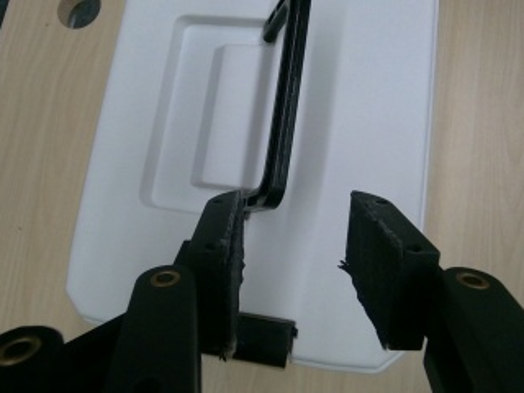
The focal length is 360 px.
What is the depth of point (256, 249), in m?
0.174
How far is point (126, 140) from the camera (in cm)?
19.0
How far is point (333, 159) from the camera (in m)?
0.177
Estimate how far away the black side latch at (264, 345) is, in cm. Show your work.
Physical size ≈ 2.4 cm
Edges: (261, 364), (269, 316)
Size in the image = √((269 − 261)² + (364 − 316)²) = 49 px
Distance from the camera = focal length × physical size / size in the image = 360 × 2.4 / 49 = 17.6 cm
